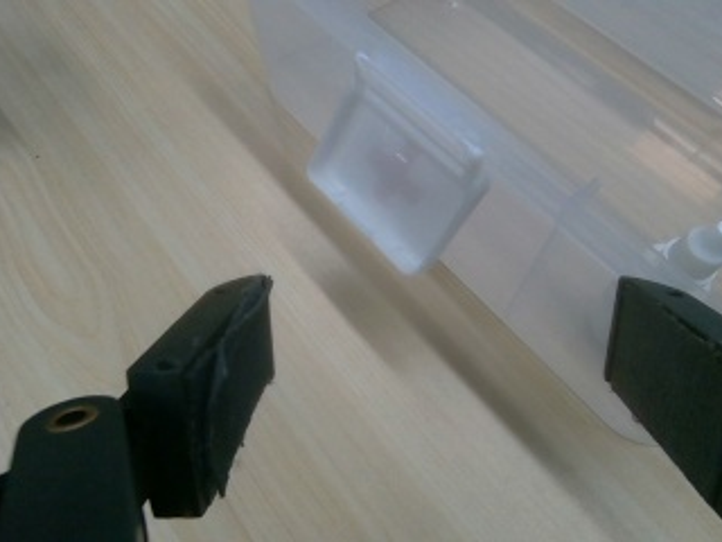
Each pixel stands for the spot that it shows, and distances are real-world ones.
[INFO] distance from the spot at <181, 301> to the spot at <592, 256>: 7.3 inches.
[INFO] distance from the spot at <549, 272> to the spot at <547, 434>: 3.2 inches.
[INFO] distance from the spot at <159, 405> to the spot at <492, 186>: 5.1 inches.
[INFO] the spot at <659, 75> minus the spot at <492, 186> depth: 5.8 inches.
